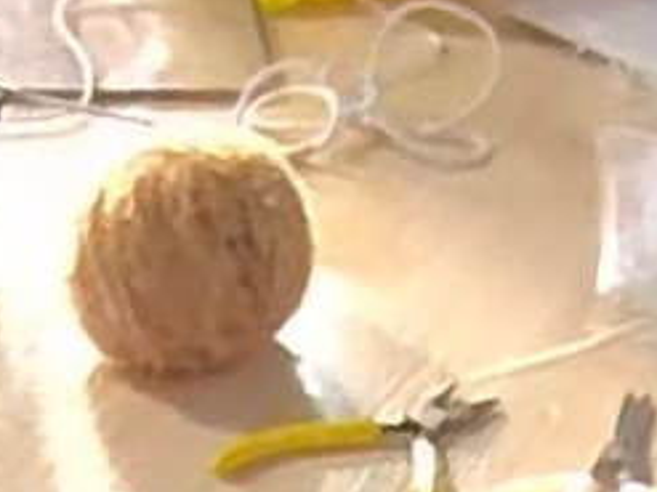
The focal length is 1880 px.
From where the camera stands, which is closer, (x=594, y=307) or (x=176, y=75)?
(x=594, y=307)

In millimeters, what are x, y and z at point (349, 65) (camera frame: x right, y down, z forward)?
(12, -101, 1047)

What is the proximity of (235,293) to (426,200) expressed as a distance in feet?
0.687

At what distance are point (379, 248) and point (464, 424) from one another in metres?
0.156

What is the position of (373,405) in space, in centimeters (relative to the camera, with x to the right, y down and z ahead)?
(1.8, 6.4, 75.8)

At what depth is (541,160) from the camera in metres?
0.990

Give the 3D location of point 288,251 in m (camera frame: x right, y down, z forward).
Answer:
(-0.016, 0.002, 0.766)

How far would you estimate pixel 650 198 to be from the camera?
92.1 centimetres

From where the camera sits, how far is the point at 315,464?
0.716m

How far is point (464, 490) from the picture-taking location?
0.692m

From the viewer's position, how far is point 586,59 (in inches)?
44.12

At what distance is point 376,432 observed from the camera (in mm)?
736

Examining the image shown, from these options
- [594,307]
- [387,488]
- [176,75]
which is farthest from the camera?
[176,75]

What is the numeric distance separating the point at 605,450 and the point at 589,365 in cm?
7.2

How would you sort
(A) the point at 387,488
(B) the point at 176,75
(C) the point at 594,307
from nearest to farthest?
(A) the point at 387,488 < (C) the point at 594,307 < (B) the point at 176,75

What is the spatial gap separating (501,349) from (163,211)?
16.0 cm

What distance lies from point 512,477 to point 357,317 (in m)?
0.140

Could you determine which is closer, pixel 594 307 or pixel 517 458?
pixel 517 458

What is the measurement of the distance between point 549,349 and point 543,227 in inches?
4.57

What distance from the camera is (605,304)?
0.836m

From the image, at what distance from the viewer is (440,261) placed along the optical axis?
2.847 feet

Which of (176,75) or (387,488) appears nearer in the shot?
(387,488)

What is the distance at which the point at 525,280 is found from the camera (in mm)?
853
